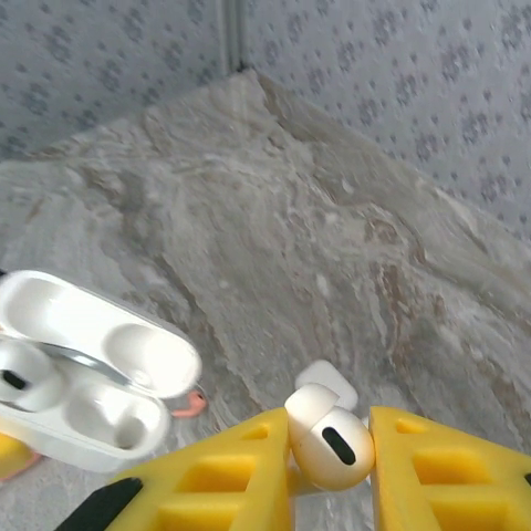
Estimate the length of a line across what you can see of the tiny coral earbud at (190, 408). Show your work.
True size ≈ 2.6 cm
Opposite edges: (182, 417), (202, 395)
Apparent size = √((202 − 182)² + (417 − 395)²) = 30 px
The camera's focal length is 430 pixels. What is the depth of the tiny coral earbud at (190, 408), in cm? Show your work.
Depth = focal length × true size / apparent size = 430 × 2.6 / 30 = 37.3 cm
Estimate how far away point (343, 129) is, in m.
0.711
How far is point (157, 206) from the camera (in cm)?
56.0
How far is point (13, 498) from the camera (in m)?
0.345
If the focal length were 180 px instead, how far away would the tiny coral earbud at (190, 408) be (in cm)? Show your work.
Depth = focal length × true size / apparent size = 180 × 2.6 / 30 = 15.6 cm
